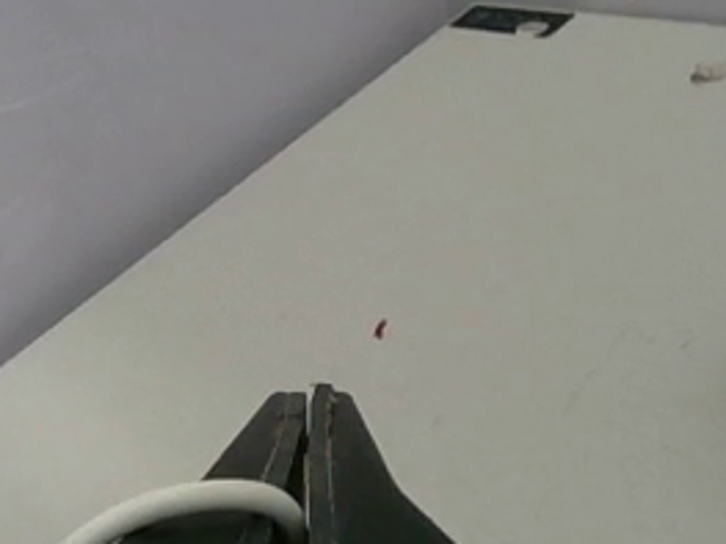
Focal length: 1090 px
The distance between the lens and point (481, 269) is 60 centimeters.
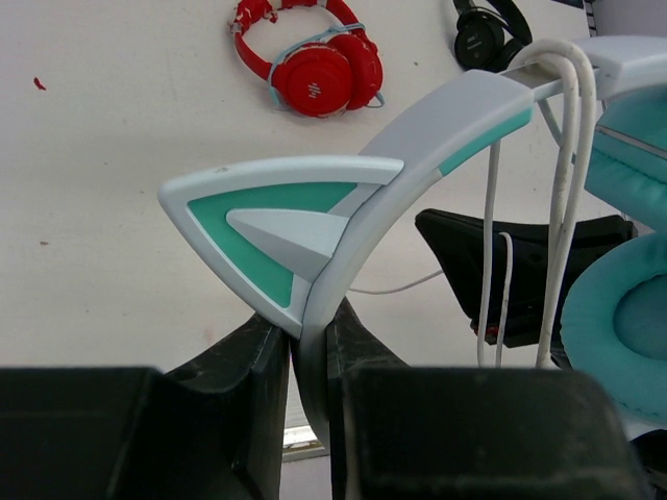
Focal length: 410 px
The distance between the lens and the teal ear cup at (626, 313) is 17 centimeters.
